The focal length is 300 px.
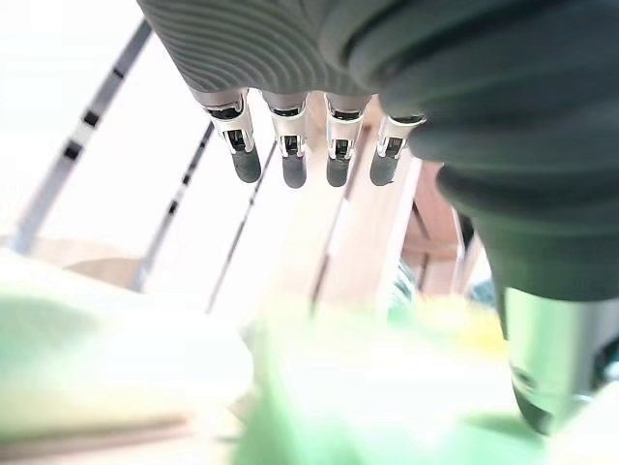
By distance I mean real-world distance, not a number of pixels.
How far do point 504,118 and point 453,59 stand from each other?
0.012 m

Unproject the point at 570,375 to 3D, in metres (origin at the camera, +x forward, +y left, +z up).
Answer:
(0.081, -0.068, -0.033)

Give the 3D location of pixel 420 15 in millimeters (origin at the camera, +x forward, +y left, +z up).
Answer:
(43, -15, 33)

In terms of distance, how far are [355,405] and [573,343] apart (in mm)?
68

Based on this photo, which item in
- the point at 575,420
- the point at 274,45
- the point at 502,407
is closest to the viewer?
the point at 274,45

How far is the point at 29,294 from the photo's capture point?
0.112 metres

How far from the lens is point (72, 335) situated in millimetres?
119

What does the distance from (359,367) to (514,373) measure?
52 millimetres

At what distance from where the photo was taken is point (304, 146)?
158 millimetres

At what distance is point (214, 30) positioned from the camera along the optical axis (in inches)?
2.46

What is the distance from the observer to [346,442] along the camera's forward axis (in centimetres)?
10.3

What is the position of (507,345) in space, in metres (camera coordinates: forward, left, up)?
(0.089, -0.056, -0.028)

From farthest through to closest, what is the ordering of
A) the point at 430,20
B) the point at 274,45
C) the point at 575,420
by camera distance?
the point at 575,420 → the point at 274,45 → the point at 430,20

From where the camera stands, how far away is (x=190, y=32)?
0.211ft

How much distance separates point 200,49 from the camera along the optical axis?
69 mm

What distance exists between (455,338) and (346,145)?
0.108 metres

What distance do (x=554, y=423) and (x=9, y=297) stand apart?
0.191 m

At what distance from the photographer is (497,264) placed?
71mm

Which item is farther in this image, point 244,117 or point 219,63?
point 244,117

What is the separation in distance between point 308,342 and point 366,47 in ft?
0.359

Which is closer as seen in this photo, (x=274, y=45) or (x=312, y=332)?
(x=274, y=45)

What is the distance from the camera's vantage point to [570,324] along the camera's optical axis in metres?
0.071

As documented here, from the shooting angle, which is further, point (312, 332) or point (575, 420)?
point (312, 332)
